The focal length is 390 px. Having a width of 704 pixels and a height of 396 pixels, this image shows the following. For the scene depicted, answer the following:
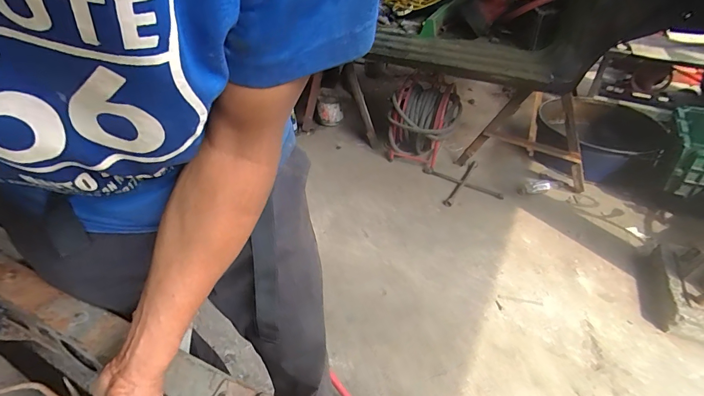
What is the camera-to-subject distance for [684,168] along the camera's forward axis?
4.892 ft

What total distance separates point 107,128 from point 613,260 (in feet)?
5.257

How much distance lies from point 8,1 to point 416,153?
1733 millimetres

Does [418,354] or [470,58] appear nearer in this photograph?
[418,354]

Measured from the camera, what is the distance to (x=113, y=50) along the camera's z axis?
18.6 centimetres

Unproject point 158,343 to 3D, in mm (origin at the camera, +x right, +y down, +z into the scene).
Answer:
(-181, 136, 361)

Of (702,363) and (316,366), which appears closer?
(316,366)

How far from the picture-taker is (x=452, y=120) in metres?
1.729

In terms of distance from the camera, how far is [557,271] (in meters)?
1.346

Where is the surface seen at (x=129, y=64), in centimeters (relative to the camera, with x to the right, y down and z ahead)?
(-11.4, -6.8, 19.7)

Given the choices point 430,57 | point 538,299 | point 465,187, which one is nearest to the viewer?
point 538,299

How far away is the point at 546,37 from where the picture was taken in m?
1.223

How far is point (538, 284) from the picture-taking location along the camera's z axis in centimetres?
130.0

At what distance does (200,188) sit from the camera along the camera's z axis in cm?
34.2

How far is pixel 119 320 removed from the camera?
1.573 feet

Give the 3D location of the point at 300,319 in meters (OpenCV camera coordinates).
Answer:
(-0.079, 0.185, 0.588)

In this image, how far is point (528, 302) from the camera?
126.3 cm

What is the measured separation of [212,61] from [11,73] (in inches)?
3.98

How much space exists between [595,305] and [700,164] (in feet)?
2.402

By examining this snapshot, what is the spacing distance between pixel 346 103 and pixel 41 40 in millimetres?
1855

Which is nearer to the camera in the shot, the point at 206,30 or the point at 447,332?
the point at 206,30

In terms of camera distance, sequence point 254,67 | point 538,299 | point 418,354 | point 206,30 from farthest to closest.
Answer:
point 538,299, point 418,354, point 254,67, point 206,30

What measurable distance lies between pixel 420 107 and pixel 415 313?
2.960ft
